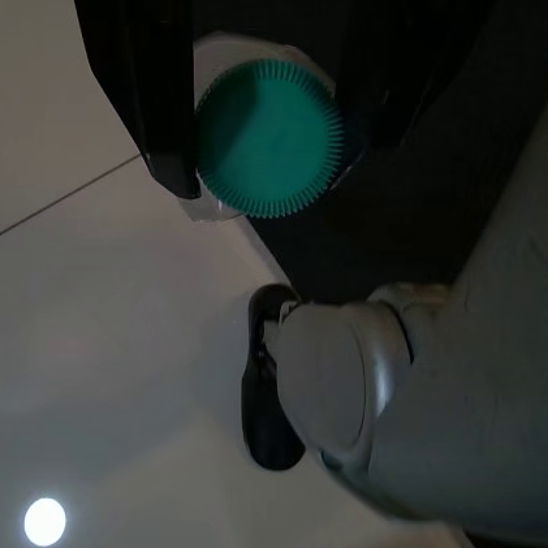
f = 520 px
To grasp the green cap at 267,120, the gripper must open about 2.9cm.
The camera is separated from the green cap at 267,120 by 9.5cm.
